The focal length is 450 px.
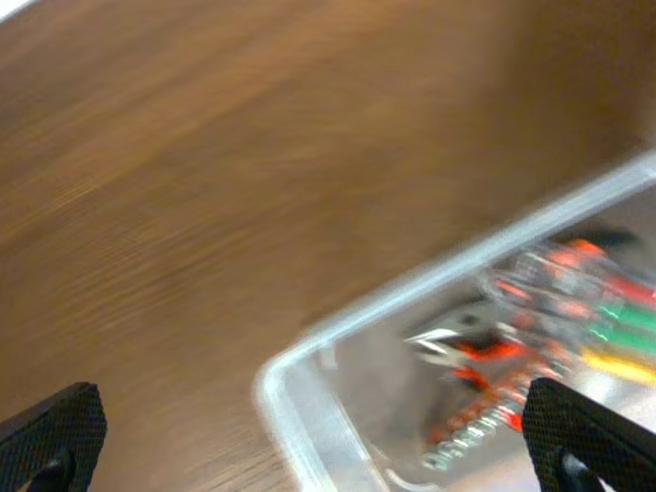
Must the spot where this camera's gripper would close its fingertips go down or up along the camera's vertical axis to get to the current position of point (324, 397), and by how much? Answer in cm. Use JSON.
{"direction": "down", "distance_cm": 8.1}

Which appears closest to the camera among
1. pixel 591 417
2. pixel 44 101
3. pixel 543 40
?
pixel 591 417

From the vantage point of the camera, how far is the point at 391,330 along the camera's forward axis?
331 mm

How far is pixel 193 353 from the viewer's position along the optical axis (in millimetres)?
343

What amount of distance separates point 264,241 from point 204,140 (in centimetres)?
8.8

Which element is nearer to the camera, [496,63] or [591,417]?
[591,417]

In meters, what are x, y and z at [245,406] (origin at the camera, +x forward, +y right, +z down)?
(0.344, -0.065, 0.125)

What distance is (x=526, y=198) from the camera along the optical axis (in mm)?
319

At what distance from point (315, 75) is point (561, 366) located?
27.6 cm

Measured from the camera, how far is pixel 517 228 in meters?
0.320

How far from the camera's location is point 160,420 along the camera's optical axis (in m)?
0.349

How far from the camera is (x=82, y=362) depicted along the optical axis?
350mm

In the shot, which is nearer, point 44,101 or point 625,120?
point 625,120

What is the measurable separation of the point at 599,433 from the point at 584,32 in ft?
1.065

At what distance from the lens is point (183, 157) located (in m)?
0.333

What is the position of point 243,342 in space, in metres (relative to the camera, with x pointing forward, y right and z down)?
(0.340, -0.065, 0.074)

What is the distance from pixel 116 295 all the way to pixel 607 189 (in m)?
0.372

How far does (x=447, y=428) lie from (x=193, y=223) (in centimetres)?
24.6

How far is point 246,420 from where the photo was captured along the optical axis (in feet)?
1.129

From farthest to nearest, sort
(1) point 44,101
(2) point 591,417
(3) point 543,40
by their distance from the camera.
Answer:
(1) point 44,101
(3) point 543,40
(2) point 591,417

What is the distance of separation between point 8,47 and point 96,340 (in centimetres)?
23.9

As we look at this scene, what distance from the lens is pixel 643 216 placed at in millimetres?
313

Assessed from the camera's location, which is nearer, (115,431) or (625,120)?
(625,120)

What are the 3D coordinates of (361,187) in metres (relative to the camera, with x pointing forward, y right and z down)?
(0.326, 0.024, -0.042)

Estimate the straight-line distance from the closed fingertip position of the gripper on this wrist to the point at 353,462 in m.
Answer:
0.280

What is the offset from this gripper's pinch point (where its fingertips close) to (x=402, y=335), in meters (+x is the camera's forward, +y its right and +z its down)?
(0.235, 0.058, 0.032)

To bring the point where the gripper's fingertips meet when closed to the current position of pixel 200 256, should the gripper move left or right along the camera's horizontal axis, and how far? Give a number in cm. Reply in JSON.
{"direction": "left", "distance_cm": 9.5}
